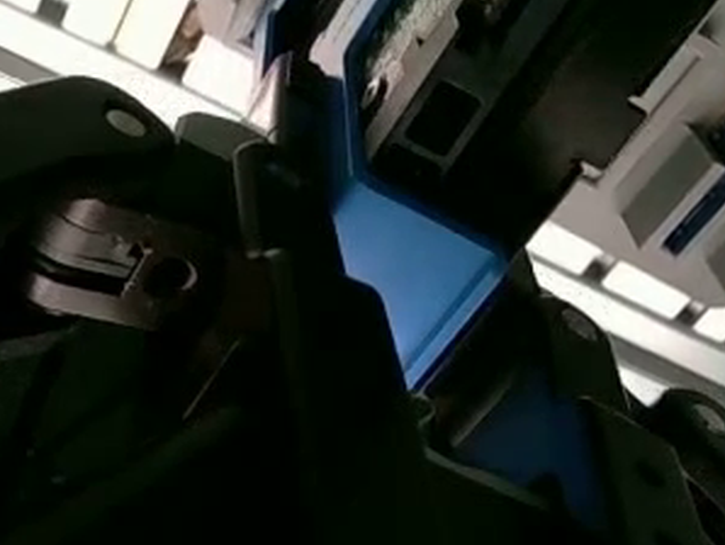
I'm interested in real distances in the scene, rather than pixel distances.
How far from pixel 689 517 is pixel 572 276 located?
9.83 inches

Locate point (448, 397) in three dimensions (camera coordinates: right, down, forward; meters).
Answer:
(0.012, 0.017, 0.134)

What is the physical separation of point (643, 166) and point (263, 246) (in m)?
0.224

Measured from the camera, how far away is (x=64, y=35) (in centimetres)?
28.8

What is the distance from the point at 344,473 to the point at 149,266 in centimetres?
4.3

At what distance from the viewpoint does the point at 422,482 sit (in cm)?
8.0

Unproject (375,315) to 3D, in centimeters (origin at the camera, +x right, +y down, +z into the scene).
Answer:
(0.1, 0.4, 9.8)

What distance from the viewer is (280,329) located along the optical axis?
88 millimetres

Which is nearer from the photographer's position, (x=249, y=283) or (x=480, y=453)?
(x=249, y=283)

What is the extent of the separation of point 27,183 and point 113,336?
0.021 metres

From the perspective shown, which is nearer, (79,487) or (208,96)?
(79,487)

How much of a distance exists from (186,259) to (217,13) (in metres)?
0.185

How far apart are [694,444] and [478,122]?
0.047 metres

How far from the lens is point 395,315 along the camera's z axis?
0.130 m

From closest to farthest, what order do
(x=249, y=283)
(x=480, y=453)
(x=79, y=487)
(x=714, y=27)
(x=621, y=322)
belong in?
(x=79, y=487) < (x=249, y=283) < (x=480, y=453) < (x=714, y=27) < (x=621, y=322)

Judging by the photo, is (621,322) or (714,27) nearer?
(714,27)

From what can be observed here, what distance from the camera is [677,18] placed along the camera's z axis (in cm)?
11.3

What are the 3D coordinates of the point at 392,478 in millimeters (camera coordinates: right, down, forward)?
(2, 16, 78)

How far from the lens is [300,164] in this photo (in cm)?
12.5

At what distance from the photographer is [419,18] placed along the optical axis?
0.136 meters

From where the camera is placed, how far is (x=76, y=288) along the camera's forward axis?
0.105 m

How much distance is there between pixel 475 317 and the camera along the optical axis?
13.2cm

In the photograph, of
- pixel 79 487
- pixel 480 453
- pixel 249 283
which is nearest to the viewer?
pixel 79 487
